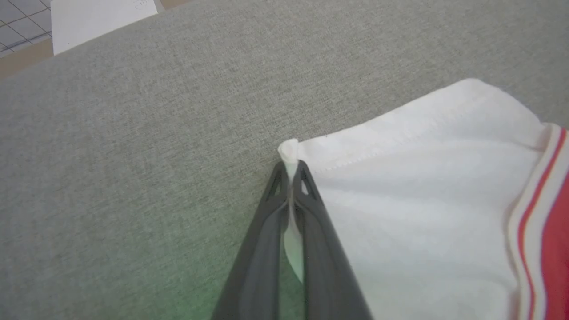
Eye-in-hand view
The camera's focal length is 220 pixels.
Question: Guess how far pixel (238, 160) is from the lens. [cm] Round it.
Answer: 10 cm

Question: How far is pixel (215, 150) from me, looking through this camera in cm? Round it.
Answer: 10 cm

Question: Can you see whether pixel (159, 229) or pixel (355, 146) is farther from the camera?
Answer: pixel (355, 146)

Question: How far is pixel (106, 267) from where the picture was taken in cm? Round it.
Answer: 8 cm

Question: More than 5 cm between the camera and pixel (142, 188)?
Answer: yes

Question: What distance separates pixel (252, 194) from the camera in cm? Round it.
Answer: 9 cm

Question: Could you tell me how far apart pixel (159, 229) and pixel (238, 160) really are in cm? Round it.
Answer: 4 cm

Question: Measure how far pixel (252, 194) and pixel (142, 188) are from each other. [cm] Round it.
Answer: 5 cm

